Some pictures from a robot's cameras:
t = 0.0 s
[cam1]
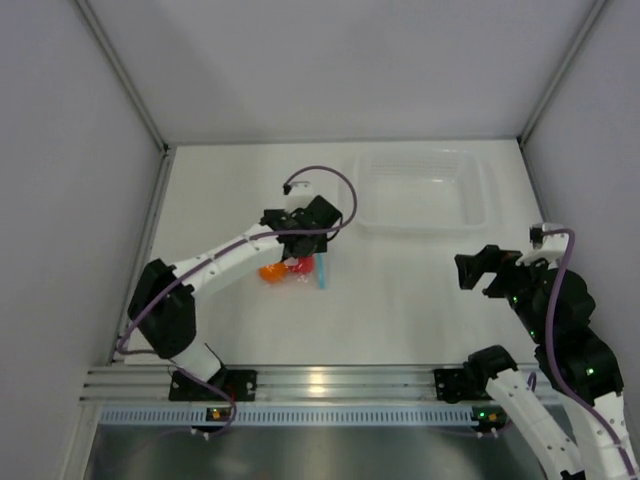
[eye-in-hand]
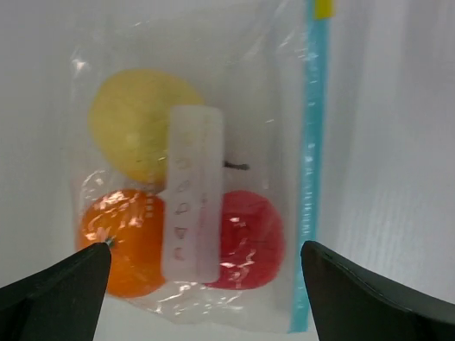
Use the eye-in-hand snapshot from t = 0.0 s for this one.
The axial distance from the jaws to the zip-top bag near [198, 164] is 7cm.
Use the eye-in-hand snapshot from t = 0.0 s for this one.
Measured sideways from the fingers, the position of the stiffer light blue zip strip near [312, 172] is 7cm right.
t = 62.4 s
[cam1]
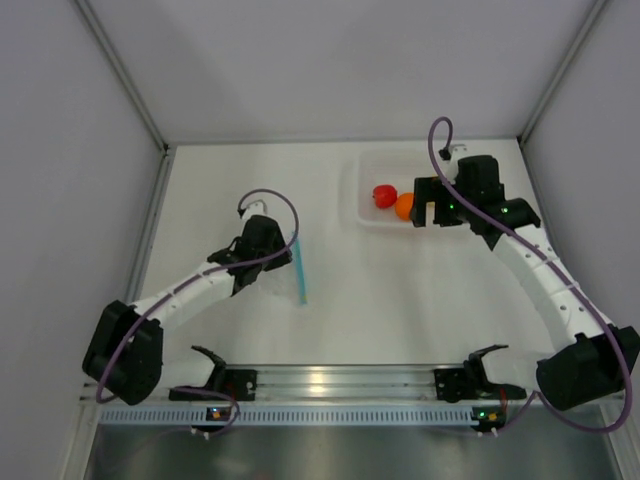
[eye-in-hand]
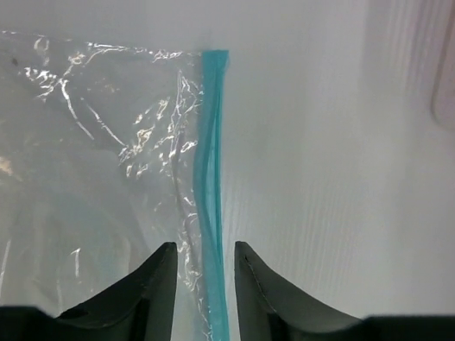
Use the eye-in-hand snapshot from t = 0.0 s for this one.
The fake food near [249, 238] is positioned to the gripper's right.
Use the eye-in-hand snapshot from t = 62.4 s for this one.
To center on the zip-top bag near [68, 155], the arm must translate left.
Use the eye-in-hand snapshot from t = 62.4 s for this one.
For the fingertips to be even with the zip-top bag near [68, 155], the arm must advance 7cm.
